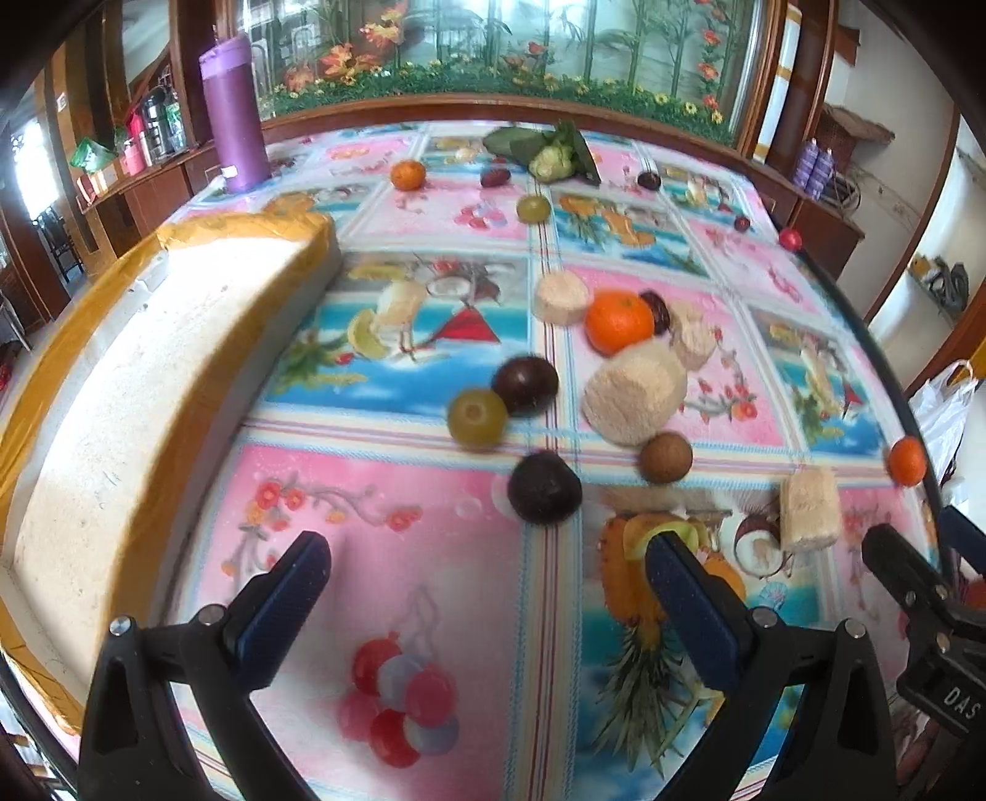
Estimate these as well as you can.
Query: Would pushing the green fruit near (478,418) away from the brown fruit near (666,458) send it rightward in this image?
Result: no
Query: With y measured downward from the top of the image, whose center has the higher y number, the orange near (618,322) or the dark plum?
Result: the dark plum
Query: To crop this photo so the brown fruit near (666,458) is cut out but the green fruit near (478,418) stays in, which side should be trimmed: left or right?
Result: right
